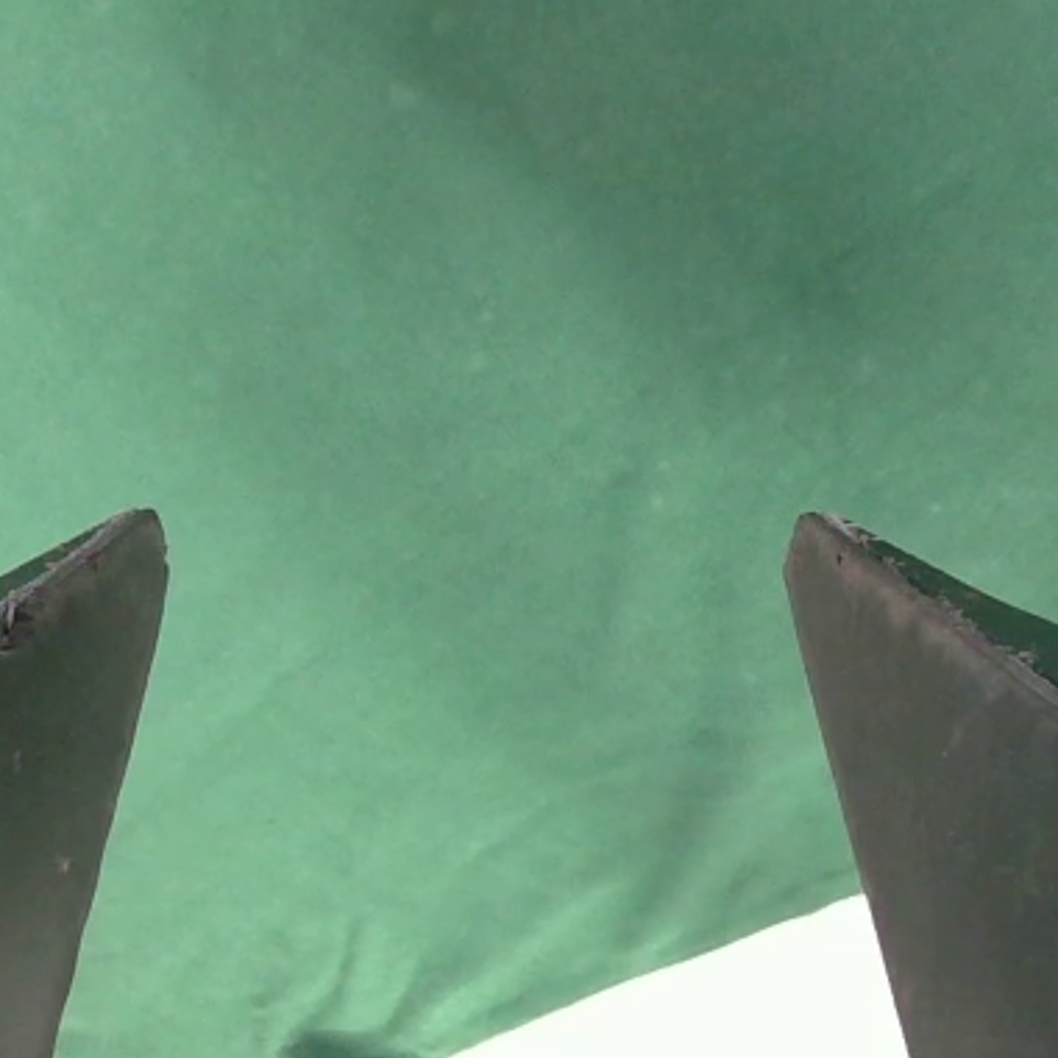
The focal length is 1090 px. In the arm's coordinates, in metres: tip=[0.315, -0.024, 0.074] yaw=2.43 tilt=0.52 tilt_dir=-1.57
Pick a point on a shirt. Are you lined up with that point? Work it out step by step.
Shirt: pixel (416, 157)
Where the gripper would land: (592, 358)
Offset right in the picture ~ -0.033 m
Offset up in the picture ~ 0.035 m
Picture right, in the arm's axes = (cos(yaw), sin(yaw)) = (cos(2.43), sin(2.43)) = (-0.757, 0.653)
Picture up, in the arm's axes = (-sin(yaw), cos(yaw)) = (-0.653, -0.757)
Move = offset right * picture right + offset up * picture up = -0.033 * (-0.757, 0.653) + 0.035 * (-0.653, -0.757) = (0.002, -0.048) m
New position = tip + move = (0.315, -0.024) + (0.002, -0.048) = (0.317, -0.072) m
Length of the move = sqrt(0.002**2 + (-0.048)**2) = 0.048 m
Lined up (within 0.02 m)? 0.048 >= 0.02, so no
